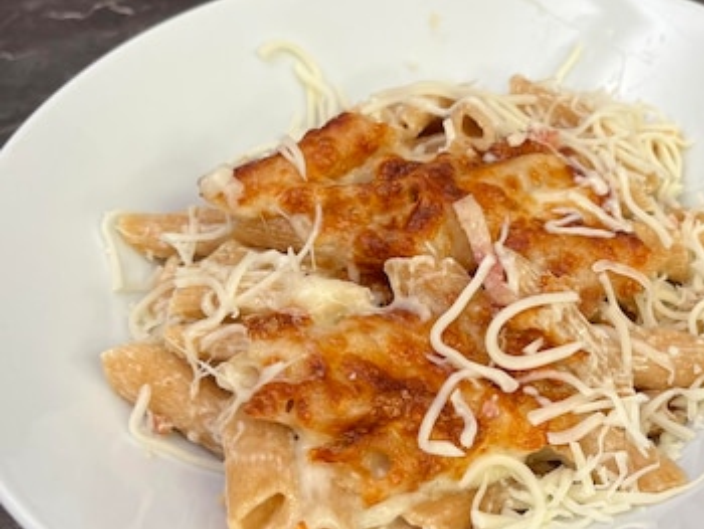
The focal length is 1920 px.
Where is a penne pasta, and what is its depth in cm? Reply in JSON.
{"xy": [441, 324], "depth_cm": 48.5}
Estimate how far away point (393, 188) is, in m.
0.530
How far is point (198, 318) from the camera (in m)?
0.520
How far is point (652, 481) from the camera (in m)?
0.477
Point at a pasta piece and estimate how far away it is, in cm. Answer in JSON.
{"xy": [167, 391], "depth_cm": 49.3}
